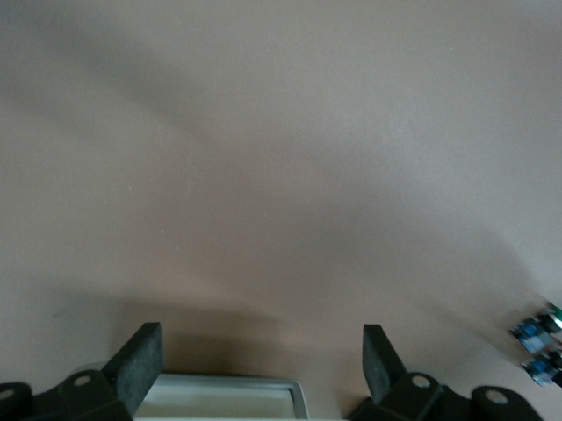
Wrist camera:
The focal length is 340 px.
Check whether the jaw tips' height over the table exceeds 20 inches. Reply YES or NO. NO
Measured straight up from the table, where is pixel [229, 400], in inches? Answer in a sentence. Its height is 1.1 inches.
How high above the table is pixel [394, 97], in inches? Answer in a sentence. Its height is 0.0 inches.
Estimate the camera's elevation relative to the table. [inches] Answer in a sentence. The camera is at 13.6 inches.
